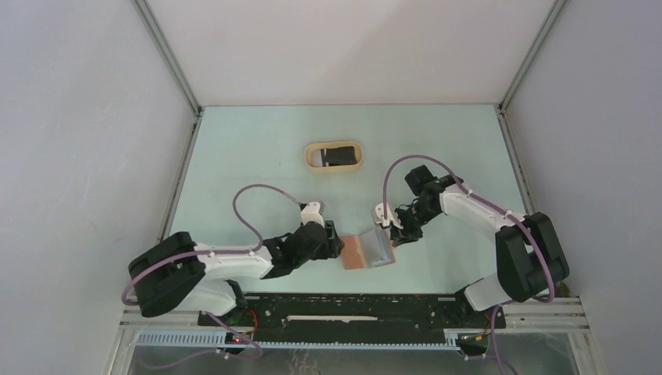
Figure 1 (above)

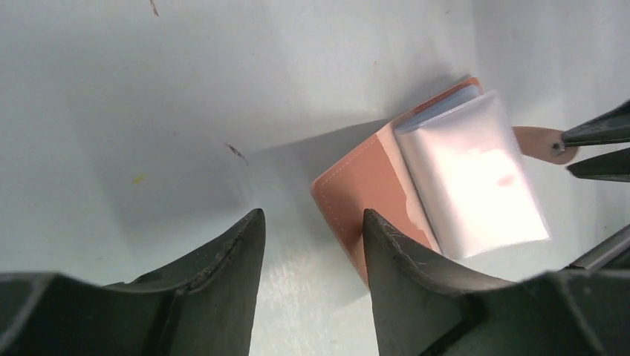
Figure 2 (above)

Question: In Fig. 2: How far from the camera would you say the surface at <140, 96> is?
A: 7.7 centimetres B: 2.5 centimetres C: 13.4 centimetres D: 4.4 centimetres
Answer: C: 13.4 centimetres

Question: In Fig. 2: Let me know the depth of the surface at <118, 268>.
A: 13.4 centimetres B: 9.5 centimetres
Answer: A: 13.4 centimetres

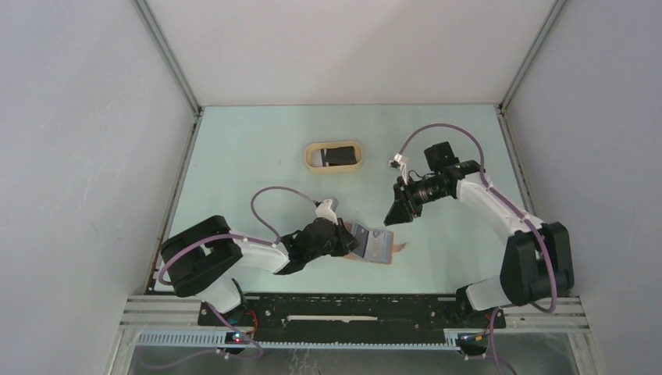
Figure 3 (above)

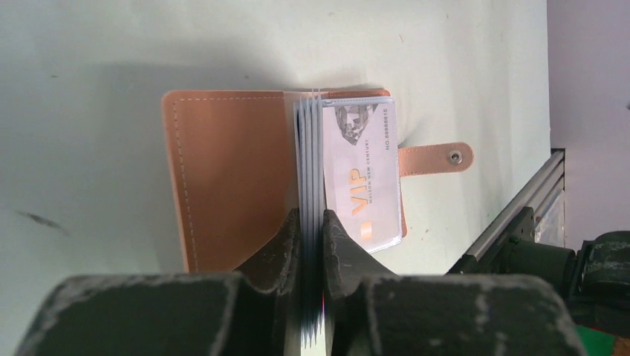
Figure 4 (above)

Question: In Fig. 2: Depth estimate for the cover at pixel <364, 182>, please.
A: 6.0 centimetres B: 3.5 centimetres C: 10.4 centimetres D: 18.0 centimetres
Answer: D: 18.0 centimetres

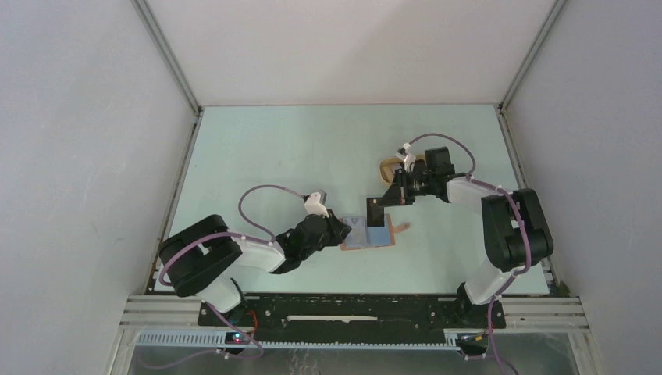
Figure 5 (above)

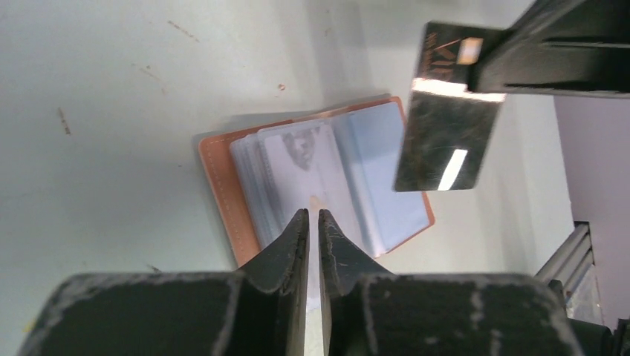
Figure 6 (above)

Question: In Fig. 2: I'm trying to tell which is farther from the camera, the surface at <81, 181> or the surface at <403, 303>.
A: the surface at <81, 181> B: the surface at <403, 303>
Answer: A: the surface at <81, 181>

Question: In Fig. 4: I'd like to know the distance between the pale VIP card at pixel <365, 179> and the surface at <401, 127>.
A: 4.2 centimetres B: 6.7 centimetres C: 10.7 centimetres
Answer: B: 6.7 centimetres

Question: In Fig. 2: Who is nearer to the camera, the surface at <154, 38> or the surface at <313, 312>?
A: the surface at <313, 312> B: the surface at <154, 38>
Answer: B: the surface at <154, 38>

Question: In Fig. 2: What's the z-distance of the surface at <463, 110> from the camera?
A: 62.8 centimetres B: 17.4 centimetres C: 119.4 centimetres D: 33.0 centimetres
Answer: B: 17.4 centimetres

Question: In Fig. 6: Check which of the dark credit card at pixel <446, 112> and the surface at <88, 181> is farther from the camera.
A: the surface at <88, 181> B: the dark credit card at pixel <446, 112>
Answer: B: the dark credit card at pixel <446, 112>

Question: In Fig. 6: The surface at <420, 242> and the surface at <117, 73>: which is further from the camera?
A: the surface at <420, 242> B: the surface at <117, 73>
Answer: A: the surface at <420, 242>

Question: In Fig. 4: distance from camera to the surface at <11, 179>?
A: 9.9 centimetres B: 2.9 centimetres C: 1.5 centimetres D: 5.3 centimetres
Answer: A: 9.9 centimetres

